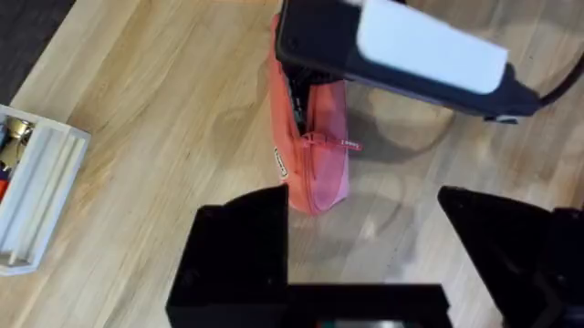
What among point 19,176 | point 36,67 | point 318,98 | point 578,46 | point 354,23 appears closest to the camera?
point 354,23

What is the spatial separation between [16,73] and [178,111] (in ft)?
4.772

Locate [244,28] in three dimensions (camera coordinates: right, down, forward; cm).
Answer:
(-6.3, -19.2, 46.0)

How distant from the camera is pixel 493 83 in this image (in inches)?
6.52

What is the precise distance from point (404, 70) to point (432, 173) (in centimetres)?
29.7

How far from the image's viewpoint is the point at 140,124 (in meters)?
0.441

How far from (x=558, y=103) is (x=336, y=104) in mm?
297

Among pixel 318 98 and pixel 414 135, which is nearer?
pixel 318 98

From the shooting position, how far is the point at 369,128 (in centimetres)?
42.6

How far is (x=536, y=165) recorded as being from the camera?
0.409 m

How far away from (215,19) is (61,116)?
0.247 metres

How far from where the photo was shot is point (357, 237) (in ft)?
1.321

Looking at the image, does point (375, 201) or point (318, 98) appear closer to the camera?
point (318, 98)

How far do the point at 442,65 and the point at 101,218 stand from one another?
0.424 meters

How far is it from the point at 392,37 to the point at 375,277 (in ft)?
1.043

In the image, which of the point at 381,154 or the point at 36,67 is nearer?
the point at 381,154

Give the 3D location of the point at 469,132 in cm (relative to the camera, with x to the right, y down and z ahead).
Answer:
(22.7, -4.4, 42.0)

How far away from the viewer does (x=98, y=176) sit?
16.98 inches

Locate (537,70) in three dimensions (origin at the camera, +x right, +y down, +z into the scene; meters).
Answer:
(0.322, -0.126, 0.430)

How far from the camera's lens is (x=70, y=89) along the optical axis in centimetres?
45.5

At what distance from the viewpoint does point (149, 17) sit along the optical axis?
47.0 cm

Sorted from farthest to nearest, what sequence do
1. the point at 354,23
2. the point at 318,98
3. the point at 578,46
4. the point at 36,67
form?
the point at 36,67 > the point at 578,46 > the point at 318,98 > the point at 354,23

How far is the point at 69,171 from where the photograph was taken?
0.425 meters
